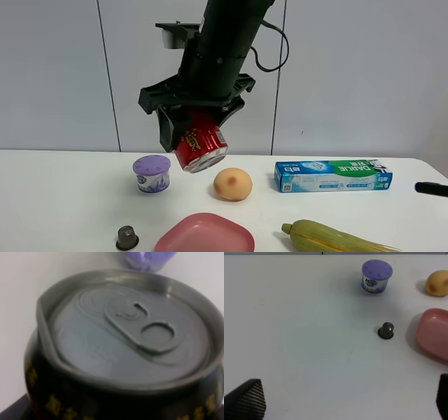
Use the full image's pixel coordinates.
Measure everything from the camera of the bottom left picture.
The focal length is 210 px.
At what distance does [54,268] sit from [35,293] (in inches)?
1.70

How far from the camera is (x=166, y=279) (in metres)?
0.301

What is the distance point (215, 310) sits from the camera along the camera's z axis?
29.7cm

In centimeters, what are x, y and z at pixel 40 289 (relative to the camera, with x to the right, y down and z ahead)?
(-9.7, -6.6, 29.4)

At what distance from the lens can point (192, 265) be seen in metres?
0.296

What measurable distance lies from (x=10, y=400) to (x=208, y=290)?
12.26 inches

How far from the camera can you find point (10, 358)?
291mm

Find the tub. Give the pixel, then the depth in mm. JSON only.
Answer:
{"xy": [148, 258], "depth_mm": 238}

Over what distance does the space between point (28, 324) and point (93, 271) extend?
11.6 centimetres

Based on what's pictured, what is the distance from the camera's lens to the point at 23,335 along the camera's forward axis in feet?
0.957

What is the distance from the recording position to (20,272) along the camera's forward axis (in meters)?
0.295

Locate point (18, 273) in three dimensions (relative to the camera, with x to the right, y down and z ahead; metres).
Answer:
(-0.128, -0.089, 0.295)

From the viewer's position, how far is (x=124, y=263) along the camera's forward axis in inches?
11.62

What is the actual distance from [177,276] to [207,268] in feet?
0.138

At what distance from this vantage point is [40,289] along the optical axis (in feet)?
0.963
